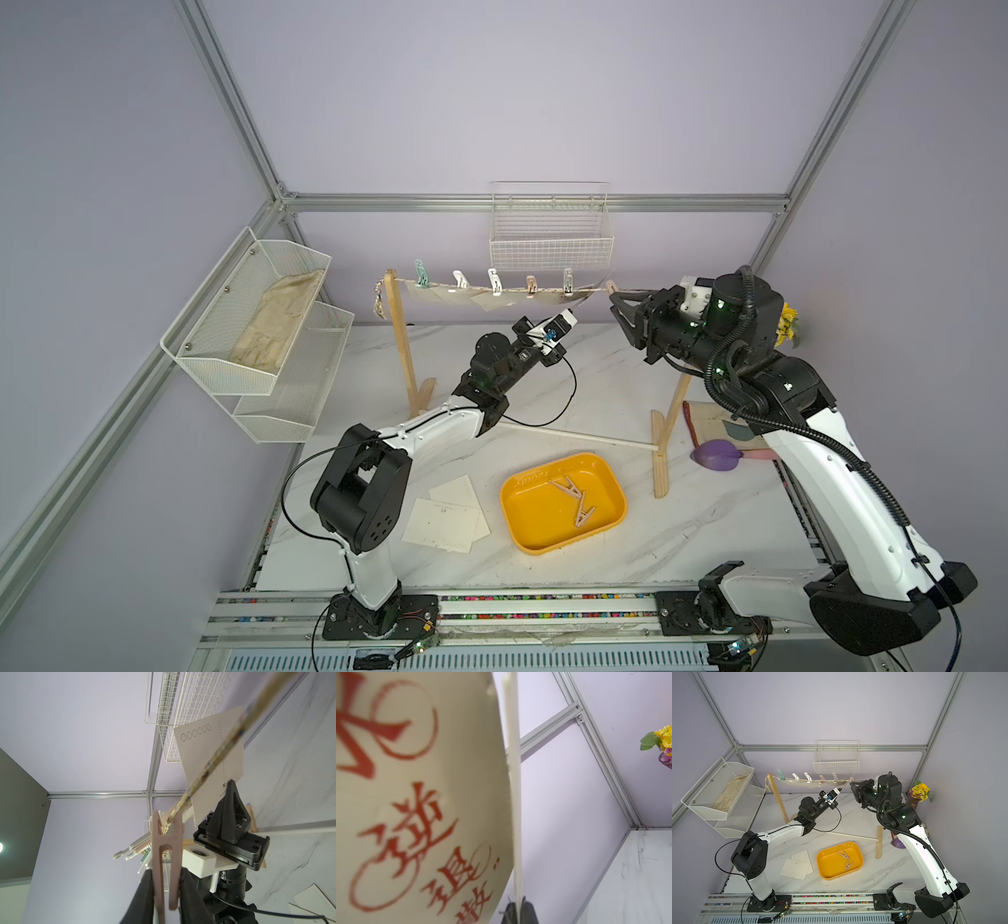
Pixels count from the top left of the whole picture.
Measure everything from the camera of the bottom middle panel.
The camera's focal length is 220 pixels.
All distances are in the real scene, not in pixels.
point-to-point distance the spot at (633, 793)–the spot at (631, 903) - 12.2 inches
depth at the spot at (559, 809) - 21.6 inches
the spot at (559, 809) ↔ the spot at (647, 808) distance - 11.7 inches
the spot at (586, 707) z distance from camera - 23.6 inches
